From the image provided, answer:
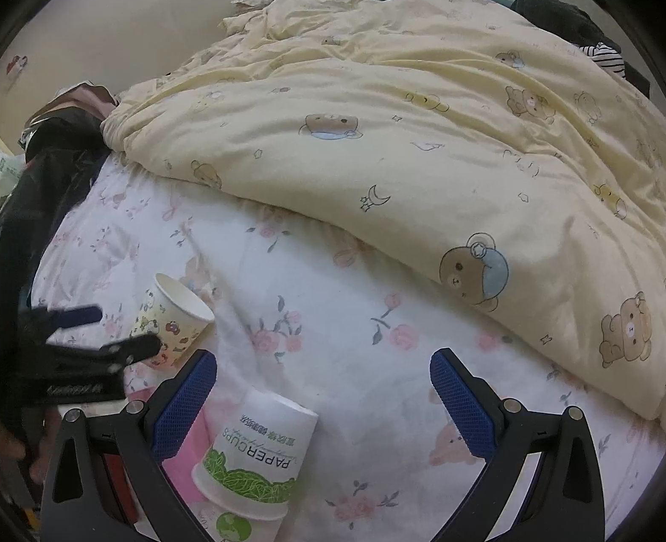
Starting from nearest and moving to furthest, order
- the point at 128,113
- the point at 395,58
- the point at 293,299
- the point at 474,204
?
the point at 474,204, the point at 293,299, the point at 395,58, the point at 128,113

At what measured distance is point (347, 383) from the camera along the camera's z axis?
0.565 feet

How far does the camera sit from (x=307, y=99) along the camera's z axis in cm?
24.0

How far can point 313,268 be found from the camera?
0.216 m

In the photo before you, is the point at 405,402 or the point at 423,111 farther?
the point at 423,111

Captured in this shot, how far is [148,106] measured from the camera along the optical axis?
37.3cm

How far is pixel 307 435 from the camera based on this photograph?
0.141 meters

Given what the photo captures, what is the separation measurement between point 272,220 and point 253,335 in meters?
0.113

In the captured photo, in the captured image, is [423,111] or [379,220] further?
[423,111]

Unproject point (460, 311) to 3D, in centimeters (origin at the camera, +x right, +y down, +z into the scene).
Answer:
(9.6, 3.0, 17.8)

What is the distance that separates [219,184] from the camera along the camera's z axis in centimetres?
25.6

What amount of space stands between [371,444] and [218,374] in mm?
141

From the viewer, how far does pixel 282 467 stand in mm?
122

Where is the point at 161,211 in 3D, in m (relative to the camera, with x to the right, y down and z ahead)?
(-0.245, -0.087, 0.310)

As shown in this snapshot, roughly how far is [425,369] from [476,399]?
0.335 feet

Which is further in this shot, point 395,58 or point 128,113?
point 128,113

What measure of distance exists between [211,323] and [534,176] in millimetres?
330

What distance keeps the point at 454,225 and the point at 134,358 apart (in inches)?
8.93

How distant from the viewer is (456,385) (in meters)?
0.084

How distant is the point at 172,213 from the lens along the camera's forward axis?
0.303m

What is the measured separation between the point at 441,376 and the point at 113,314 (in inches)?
14.29

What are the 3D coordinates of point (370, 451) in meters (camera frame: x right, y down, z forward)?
(0.027, 0.125, 0.149)

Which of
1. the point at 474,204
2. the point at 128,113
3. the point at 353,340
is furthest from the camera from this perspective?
the point at 128,113
